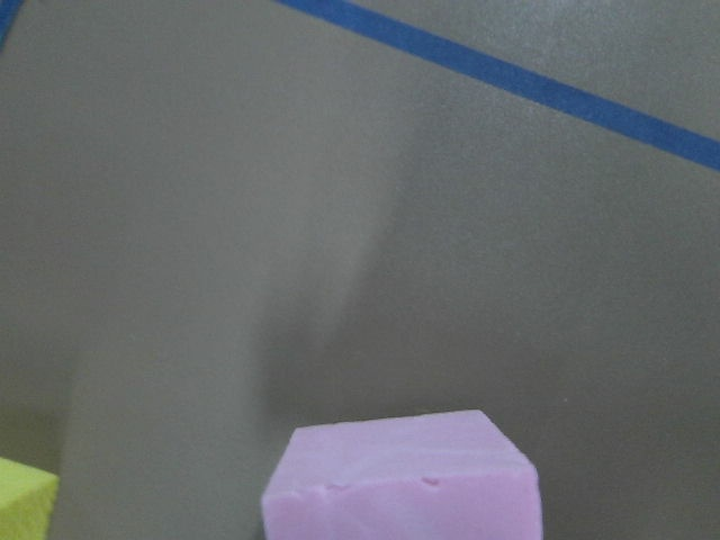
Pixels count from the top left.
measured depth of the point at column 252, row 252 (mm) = 197
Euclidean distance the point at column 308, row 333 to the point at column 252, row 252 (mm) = 37
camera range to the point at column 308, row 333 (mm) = 194
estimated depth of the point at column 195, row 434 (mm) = 196
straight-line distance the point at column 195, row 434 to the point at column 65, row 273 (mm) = 81
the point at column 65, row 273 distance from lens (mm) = 202
